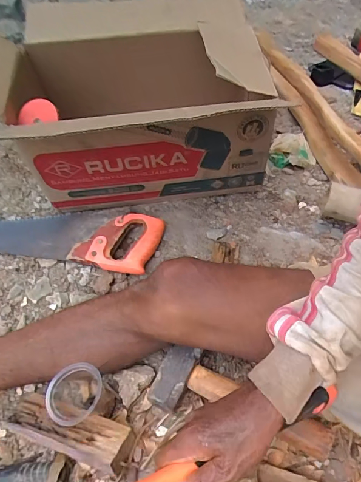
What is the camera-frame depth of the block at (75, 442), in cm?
44.1
